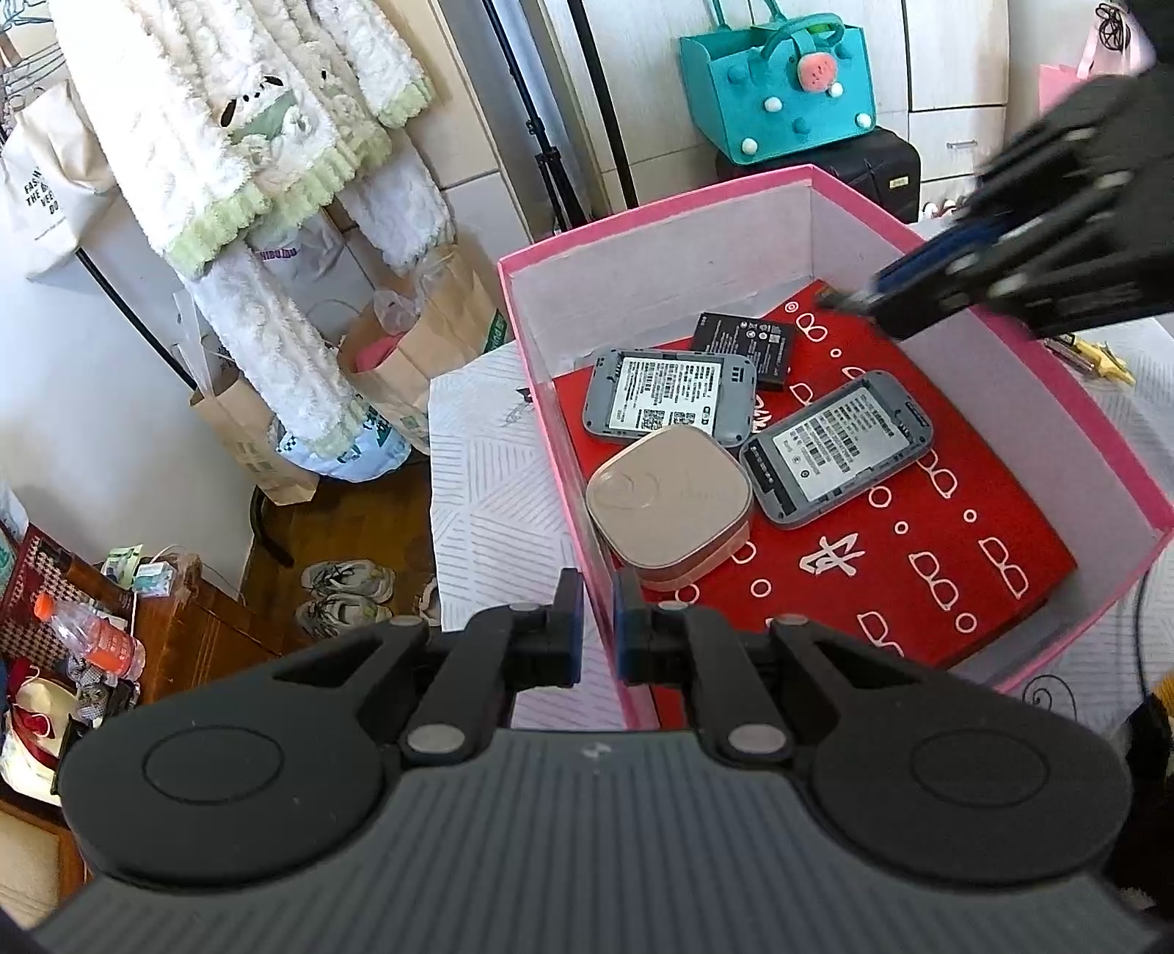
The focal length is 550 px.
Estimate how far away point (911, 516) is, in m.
0.231
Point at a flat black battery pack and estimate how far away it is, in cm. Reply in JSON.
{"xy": [745, 342], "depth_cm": 32.9}
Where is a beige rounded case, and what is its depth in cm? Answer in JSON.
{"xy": [672, 507], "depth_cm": 25.8}
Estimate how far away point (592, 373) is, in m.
0.341
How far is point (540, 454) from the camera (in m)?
0.333
